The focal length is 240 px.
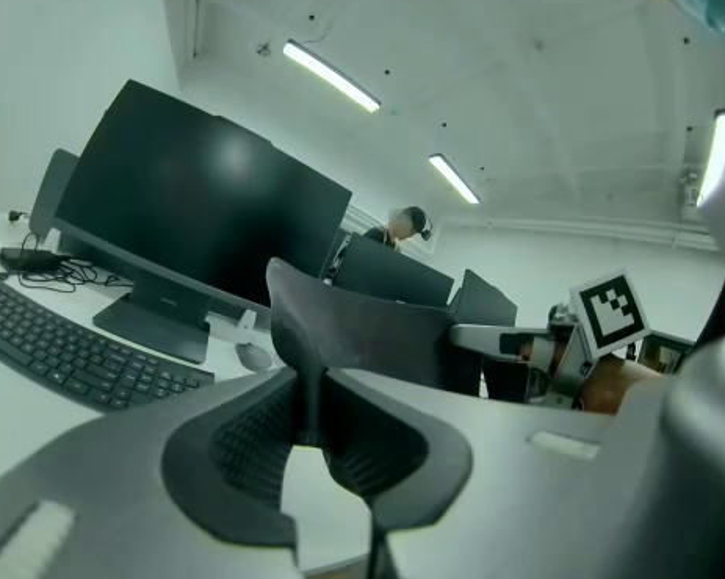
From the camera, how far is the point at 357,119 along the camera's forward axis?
310.0cm

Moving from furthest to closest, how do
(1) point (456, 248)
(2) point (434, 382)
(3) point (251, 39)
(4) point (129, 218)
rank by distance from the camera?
(1) point (456, 248), (3) point (251, 39), (4) point (129, 218), (2) point (434, 382)

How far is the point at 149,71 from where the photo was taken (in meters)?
1.076

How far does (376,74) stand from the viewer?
224.3 centimetres

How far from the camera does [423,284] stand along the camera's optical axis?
1.188m

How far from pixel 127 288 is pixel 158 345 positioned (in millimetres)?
243

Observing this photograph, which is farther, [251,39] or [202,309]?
[251,39]

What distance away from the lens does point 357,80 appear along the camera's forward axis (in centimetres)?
238.5

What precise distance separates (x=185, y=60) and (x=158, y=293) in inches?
149.34

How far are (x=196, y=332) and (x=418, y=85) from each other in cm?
336.5

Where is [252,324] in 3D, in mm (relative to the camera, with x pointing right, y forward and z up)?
(-302, 617, -107)

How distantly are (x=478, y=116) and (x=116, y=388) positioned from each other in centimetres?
375.4

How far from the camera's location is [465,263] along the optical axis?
435.4 centimetres

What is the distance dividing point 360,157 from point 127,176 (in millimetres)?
3952

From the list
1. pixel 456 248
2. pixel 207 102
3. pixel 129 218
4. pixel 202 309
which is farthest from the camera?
pixel 456 248

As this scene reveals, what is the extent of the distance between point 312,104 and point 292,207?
12.135 feet

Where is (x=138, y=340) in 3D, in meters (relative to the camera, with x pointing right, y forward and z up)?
(-0.355, 0.279, -0.100)

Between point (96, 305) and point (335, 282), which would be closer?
point (96, 305)

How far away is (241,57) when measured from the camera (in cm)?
205.7

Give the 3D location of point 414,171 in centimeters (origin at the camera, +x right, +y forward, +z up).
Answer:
(101.4, 402.2, 211.1)

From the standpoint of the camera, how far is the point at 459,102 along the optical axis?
7.857 ft

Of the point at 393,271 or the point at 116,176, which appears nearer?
the point at 116,176

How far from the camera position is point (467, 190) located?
3.274 m
